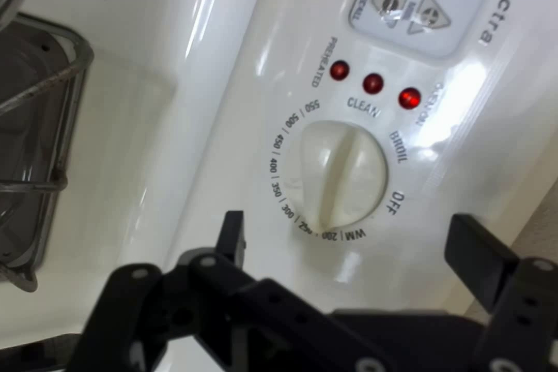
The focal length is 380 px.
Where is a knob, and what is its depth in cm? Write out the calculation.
Pixel: (334, 185)
Opposite edges: (319, 121), (348, 224)
Span in the image = √((348 - 319)² + (224 - 121)²) = 107 px
Actual span ≈ 5.2 cm
Distance from the camera = focal length × actual span / span in the image = 380 × 5.2 / 107 = 18.5 cm
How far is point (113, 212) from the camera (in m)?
0.372
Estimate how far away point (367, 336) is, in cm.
8.7
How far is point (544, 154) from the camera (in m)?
0.156
